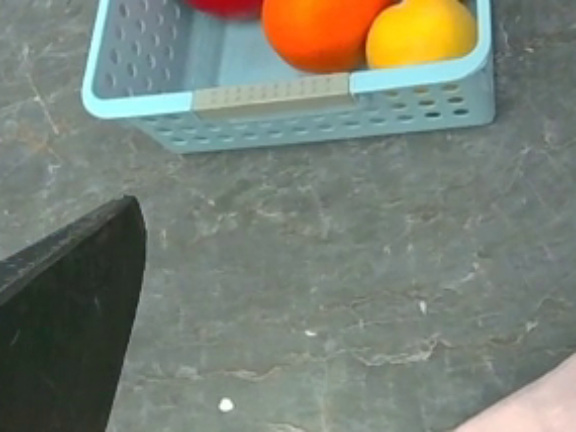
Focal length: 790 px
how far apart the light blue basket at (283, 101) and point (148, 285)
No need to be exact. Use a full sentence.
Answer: Point (148, 285) lies at a distance from the light blue basket at (283, 101) of about 15 centimeters.
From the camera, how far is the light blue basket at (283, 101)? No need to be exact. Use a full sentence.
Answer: By my estimate, the light blue basket at (283, 101) is 36 centimeters from the camera.
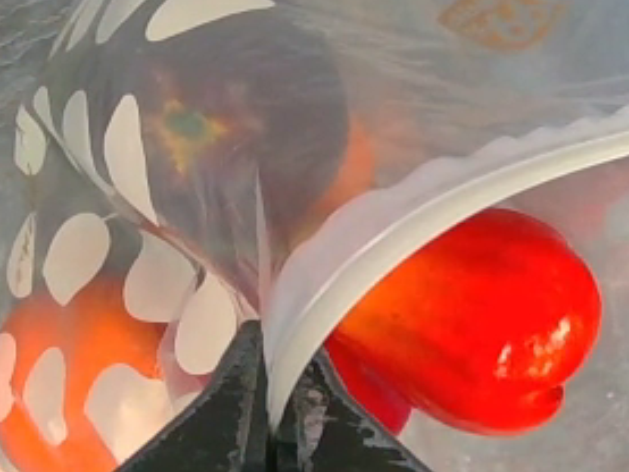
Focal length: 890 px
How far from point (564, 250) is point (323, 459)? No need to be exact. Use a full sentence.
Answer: Measured point to point, point (323, 459) and point (564, 250) are 15 centimeters apart.
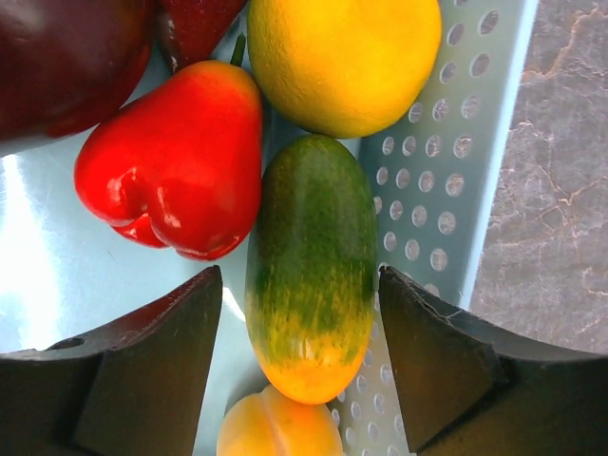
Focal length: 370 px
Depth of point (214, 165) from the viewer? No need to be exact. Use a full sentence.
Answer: The depth of point (214, 165) is 12 centimeters.
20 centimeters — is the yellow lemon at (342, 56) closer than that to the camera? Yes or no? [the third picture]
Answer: Yes
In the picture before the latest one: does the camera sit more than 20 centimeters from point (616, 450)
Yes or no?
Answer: Yes
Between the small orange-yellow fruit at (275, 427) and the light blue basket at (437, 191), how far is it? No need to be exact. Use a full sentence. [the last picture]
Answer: The straight-line distance between the light blue basket at (437, 191) and the small orange-yellow fruit at (275, 427) is 13 centimeters.
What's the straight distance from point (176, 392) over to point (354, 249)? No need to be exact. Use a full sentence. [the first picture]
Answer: Point (354, 249) lies at a distance from point (176, 392) of about 12 centimeters.
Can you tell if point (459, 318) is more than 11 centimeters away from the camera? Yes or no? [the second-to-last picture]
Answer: Yes
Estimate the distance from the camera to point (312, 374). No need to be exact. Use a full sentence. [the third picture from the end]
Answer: The depth of point (312, 374) is 40 centimeters.
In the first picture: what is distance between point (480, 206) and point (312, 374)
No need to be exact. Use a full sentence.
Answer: As the crow flies, point (480, 206) to point (312, 374) is 12 centimeters.
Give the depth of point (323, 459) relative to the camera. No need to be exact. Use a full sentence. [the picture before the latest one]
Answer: The camera is separated from point (323, 459) by 9 centimeters.
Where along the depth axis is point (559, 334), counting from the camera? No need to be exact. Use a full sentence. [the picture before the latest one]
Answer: The depth of point (559, 334) is 22 centimeters.
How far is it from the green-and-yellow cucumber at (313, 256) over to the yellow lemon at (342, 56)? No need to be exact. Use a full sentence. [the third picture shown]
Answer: The green-and-yellow cucumber at (313, 256) and the yellow lemon at (342, 56) are 7 centimeters apart.
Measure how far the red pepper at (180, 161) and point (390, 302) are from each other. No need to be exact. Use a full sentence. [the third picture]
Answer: distance from the red pepper at (180, 161) to point (390, 302) is roughly 8 centimeters
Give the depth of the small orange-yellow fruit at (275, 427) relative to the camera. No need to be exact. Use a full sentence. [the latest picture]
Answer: The camera is separated from the small orange-yellow fruit at (275, 427) by 17 centimeters.
